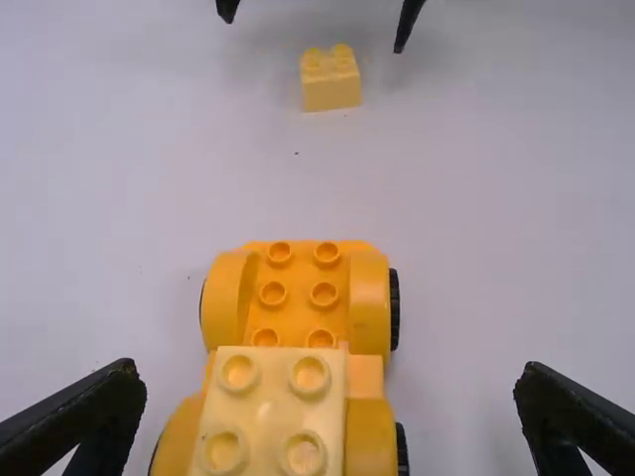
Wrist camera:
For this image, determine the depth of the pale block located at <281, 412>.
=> Depth: 8.4 cm.
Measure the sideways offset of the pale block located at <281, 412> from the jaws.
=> Estimate: 1.0 cm to the left.
